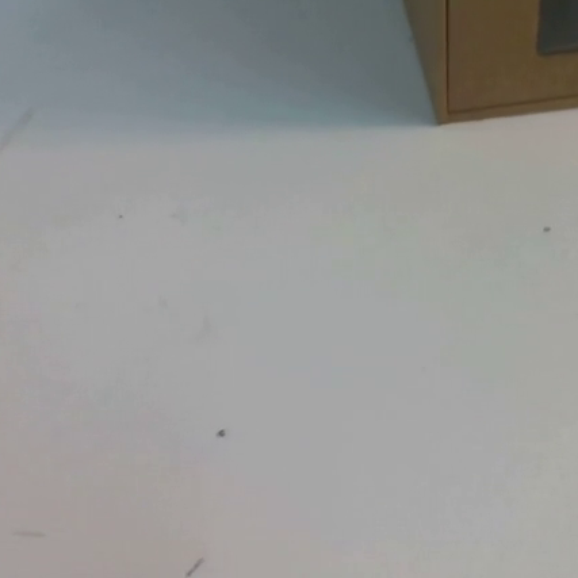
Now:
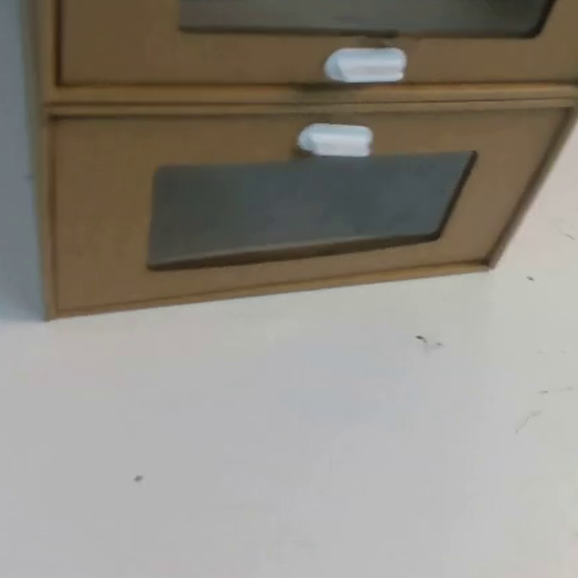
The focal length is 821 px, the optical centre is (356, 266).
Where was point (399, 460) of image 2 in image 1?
out of view
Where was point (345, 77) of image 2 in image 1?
out of view
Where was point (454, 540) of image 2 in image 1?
out of view
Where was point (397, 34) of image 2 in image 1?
out of view
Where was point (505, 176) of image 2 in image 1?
out of view
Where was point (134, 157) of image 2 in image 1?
out of view
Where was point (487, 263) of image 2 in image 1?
out of view
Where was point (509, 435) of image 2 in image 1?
out of view
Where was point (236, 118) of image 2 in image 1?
out of view
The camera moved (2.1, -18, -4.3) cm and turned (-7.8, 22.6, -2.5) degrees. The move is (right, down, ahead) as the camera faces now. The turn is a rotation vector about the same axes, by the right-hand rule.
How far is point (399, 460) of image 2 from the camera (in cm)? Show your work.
Same point in image 1: out of view, so can't triangulate
Estimated depth ≈ 37.8 cm
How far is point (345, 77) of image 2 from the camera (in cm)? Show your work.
Same point in image 1: out of view, so can't triangulate
Estimated depth ≈ 32.8 cm
